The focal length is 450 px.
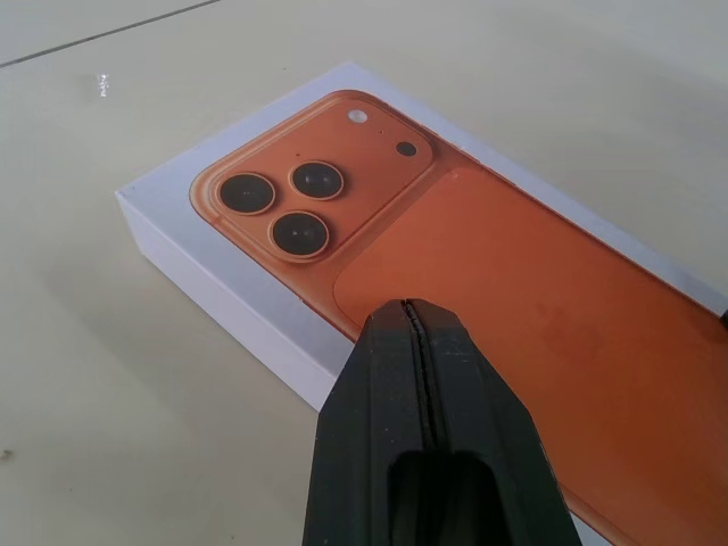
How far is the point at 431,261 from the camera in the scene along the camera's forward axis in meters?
0.119

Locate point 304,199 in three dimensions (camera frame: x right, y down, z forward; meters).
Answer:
(-0.016, -0.021, 0.125)

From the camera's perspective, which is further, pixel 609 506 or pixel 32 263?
pixel 32 263

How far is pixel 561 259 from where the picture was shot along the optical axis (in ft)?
0.421

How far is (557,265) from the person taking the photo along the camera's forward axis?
4.99 inches

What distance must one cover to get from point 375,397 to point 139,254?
4.05 inches

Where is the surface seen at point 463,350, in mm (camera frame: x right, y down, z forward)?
(16, 12, 72)

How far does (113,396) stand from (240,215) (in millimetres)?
55

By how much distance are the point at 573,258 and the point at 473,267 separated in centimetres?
3.3

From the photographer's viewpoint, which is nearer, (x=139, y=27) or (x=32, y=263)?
(x=32, y=263)

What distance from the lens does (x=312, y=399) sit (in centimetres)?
11.3

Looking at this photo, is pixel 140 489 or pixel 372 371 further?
pixel 140 489

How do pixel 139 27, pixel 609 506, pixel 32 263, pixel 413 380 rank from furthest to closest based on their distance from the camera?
1. pixel 139 27
2. pixel 32 263
3. pixel 609 506
4. pixel 413 380

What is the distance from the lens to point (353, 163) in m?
0.136

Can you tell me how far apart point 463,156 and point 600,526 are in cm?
10.7

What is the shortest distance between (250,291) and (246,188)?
3.3 centimetres

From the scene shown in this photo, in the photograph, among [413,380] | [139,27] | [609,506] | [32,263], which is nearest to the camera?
[413,380]

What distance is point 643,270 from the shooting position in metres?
0.131

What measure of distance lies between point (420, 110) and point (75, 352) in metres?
0.128

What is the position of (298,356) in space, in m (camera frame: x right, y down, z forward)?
(-0.015, 0.019, 0.102)

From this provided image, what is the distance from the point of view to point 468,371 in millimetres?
68

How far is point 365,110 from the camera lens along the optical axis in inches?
5.93

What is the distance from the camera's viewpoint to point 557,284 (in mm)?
122
